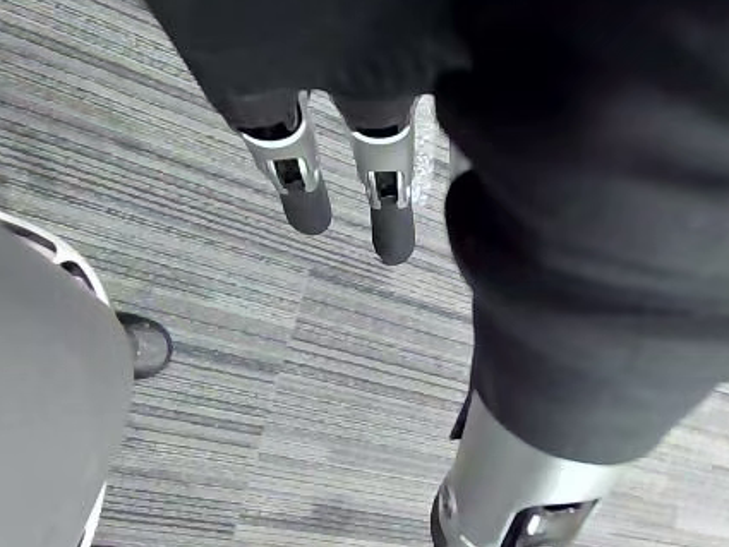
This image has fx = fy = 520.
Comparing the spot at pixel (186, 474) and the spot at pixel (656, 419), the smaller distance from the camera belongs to the spot at pixel (656, 419).
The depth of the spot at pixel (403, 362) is 583 mm.
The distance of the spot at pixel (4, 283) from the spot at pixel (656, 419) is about 164 mm.
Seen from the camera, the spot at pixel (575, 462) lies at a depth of 100 mm.
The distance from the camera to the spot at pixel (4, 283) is 153 mm.
